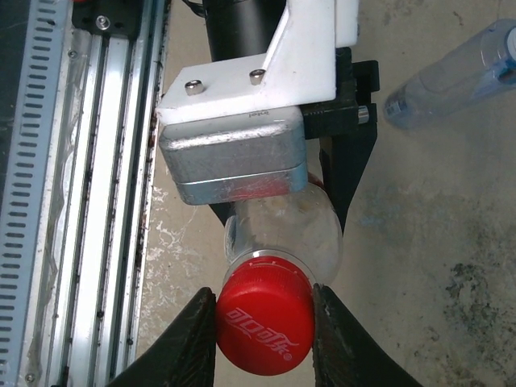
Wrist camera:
**Question:** how far left-right is the metal rail at <89, 161> relative to the hand
[a] 195 mm left
[b] 195 mm right
**Answer:** [a]

**Question:** how far is the metal rail at <89, 161> in front of gripper along the direction its pointing
[a] 472 mm
[b] 255 mm
[c] 138 mm
**Answer:** [b]

**Question:** If the end effector wanted to touch the bright red cap at <264, 327>, how should it shift along each of its own axes? Give it in millimetres.
**Answer:** 0 mm right, 2 mm down, 8 mm back.

